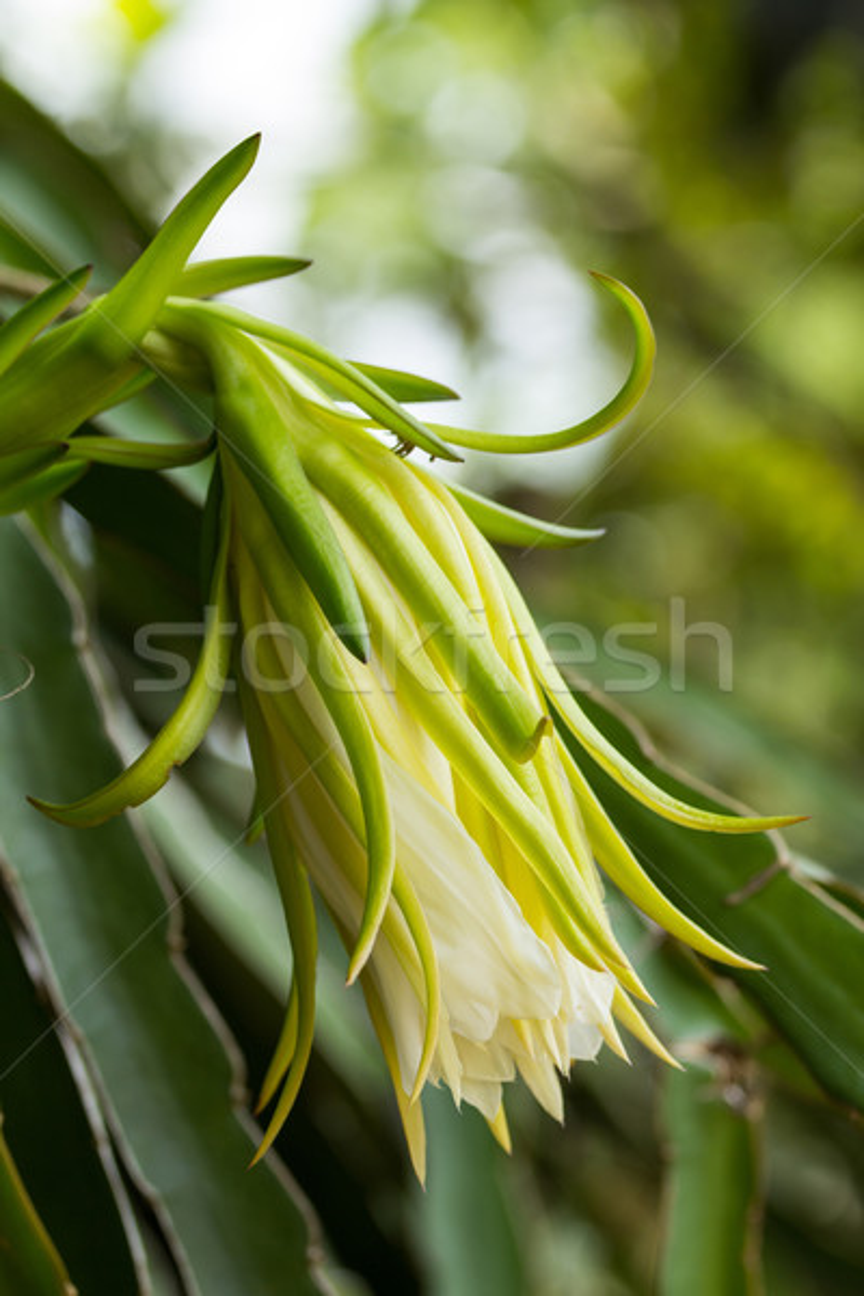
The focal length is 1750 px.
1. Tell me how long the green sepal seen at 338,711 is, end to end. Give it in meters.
0.093 m
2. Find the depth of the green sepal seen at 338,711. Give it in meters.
0.326 m
